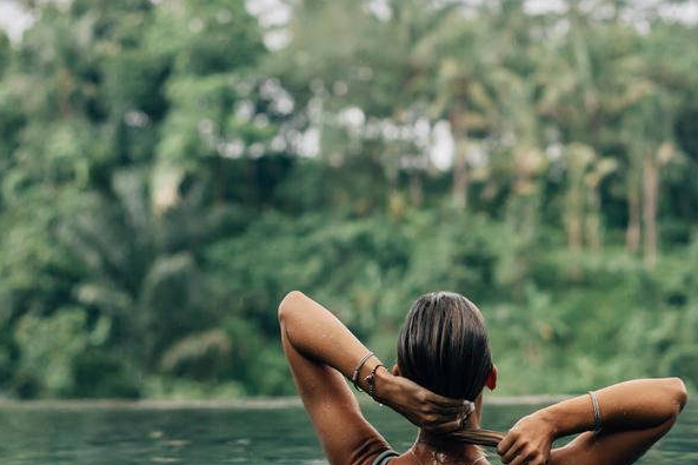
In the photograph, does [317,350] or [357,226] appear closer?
[317,350]

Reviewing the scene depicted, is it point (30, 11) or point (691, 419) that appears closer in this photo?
point (691, 419)

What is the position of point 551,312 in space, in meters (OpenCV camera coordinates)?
(5.08, 2.01, 28.92)

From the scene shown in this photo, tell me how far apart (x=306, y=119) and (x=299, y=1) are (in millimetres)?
3562

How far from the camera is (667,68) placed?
32.4 meters

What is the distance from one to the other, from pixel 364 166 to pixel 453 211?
373 cm

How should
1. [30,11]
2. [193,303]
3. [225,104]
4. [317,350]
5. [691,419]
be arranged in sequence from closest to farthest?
1. [317,350]
2. [691,419]
3. [193,303]
4. [225,104]
5. [30,11]

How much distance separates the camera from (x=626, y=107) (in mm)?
32410

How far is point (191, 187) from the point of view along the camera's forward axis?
104 ft

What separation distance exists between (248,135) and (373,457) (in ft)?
93.0

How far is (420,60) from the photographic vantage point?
3262 centimetres

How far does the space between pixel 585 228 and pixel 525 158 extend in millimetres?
3047

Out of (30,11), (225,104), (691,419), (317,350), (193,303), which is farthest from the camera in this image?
(30,11)

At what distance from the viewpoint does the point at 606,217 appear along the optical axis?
113 feet

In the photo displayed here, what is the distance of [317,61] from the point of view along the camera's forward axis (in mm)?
33109

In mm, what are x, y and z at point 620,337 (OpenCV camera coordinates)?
(6727, 2593, 28415)

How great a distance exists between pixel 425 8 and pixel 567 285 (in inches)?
357

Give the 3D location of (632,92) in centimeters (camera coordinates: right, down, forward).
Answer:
(768, -380, 3116)

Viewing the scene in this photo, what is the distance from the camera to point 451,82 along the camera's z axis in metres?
32.1

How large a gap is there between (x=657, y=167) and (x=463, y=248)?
21.2 ft

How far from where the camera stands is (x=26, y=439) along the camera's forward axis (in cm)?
1023

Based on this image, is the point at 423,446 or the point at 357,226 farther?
the point at 357,226

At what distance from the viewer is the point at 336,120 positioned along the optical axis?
33734 mm
